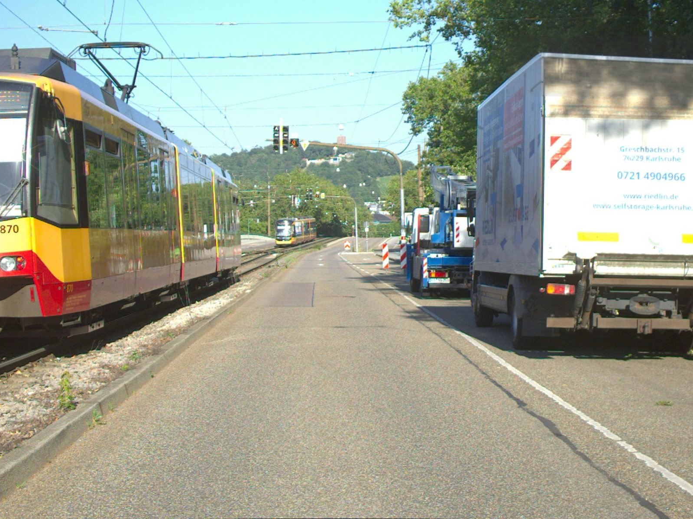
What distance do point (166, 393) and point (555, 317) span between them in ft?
23.2

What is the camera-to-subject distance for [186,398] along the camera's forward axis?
13.8 metres

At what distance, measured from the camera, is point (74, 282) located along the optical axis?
57.8 ft

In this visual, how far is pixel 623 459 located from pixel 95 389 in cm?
539

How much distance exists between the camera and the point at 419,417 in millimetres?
12566

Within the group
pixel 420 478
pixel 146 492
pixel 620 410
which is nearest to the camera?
pixel 146 492

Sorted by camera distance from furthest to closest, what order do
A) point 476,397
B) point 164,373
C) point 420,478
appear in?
point 164,373 > point 476,397 > point 420,478

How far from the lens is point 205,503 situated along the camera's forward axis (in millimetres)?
8425

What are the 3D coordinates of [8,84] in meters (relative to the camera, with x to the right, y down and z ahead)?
(-4.01, -2.06, 17.54)

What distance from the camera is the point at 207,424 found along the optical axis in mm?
11972

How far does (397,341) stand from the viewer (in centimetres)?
2153

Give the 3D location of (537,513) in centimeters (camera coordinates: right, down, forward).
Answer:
(105, 140, 822)

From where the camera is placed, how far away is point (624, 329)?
20244mm

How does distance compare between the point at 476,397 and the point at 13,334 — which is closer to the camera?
the point at 476,397

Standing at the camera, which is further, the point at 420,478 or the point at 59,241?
the point at 59,241

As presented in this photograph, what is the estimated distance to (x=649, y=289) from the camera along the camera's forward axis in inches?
796

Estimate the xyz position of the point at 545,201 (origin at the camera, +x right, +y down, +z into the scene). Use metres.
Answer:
(2.43, -0.70, 18.16)

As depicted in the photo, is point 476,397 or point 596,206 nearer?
point 476,397

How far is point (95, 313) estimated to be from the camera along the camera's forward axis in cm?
1936

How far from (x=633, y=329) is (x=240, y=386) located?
7709 millimetres

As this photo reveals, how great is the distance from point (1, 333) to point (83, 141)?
8.83 ft

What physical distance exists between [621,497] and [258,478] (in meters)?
2.22

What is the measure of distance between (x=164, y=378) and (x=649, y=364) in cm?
603
